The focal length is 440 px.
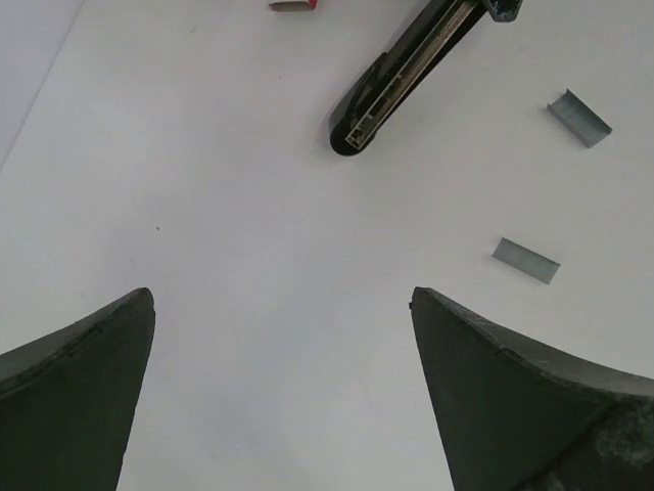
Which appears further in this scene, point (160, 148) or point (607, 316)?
point (160, 148)

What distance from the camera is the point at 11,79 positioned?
0.449 metres

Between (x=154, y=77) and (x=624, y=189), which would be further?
(x=154, y=77)

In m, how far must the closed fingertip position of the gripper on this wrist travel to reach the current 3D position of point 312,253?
0.173

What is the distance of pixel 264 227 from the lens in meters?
0.340

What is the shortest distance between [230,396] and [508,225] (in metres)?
0.230

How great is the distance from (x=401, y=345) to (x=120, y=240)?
0.902ft

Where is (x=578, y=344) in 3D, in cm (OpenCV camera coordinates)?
(13.7, 5.4, 25.2)

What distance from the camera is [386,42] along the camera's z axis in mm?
320

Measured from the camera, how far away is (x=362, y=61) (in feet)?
1.069

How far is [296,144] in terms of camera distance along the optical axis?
338 millimetres

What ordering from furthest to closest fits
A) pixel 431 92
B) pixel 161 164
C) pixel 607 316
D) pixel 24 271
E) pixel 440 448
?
pixel 24 271
pixel 161 164
pixel 431 92
pixel 440 448
pixel 607 316

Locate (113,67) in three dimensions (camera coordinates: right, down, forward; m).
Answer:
(-0.219, -0.183, 0.434)

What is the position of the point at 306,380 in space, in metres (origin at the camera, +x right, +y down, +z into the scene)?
(-0.015, 0.095, 0.310)

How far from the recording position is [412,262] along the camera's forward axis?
293 mm

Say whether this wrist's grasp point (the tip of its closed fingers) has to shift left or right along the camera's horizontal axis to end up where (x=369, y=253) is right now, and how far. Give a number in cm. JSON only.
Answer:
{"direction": "right", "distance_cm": 4.3}

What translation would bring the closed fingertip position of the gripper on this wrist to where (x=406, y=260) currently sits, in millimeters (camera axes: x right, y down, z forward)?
(66, -9, 146)

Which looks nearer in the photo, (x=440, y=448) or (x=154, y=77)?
(x=440, y=448)

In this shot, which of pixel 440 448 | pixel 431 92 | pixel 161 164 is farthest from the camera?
pixel 161 164

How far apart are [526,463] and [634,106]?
0.248 meters

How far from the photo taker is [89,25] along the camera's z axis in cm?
46.0

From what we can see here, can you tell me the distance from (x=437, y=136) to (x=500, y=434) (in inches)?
9.28

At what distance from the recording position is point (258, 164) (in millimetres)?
350

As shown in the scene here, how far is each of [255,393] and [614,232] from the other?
0.250m

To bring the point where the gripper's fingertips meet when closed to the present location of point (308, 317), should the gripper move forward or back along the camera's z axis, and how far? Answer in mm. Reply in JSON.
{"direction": "forward", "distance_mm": 167}

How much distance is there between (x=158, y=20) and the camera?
41.8 centimetres

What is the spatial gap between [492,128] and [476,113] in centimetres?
1.4
